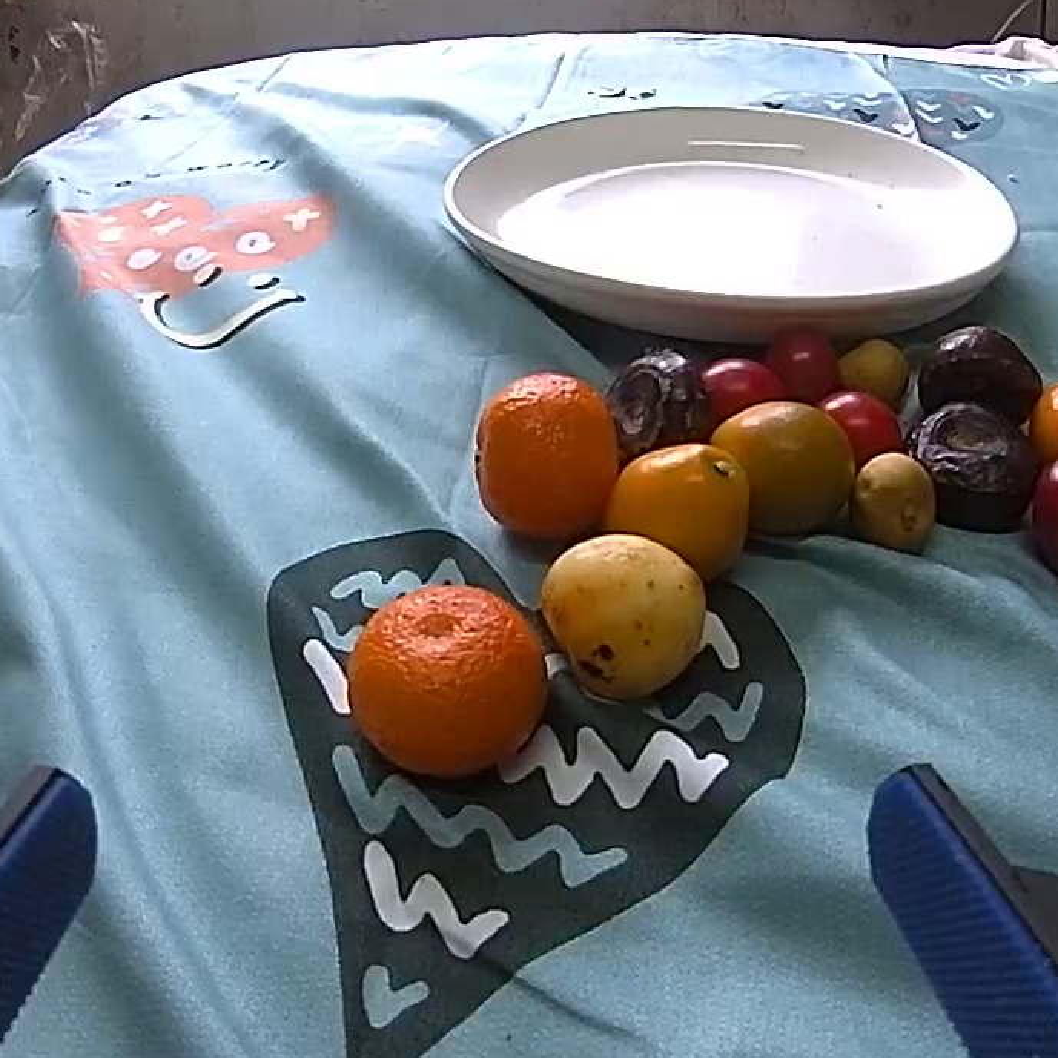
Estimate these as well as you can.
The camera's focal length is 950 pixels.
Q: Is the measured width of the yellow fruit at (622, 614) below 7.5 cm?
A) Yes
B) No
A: A)
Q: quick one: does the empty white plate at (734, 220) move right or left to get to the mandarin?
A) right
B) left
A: B)
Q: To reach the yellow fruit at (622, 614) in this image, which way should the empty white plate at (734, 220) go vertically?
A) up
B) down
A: B)
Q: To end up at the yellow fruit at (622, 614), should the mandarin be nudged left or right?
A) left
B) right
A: B)
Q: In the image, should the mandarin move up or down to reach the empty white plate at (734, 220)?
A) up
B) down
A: A)
